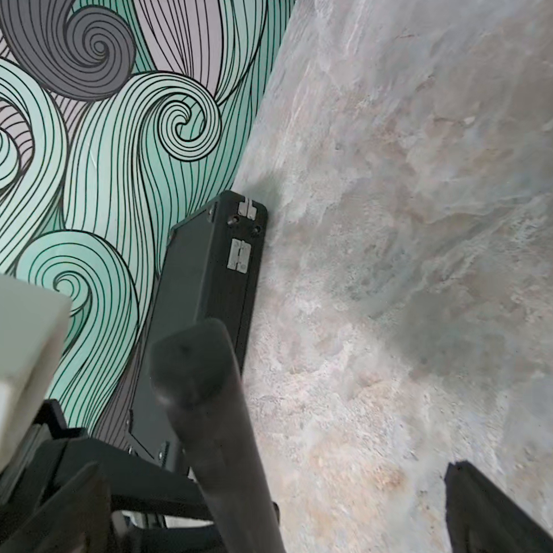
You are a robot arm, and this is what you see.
Aligning the TCP with the black case near 215,246 requires a shift to the left.
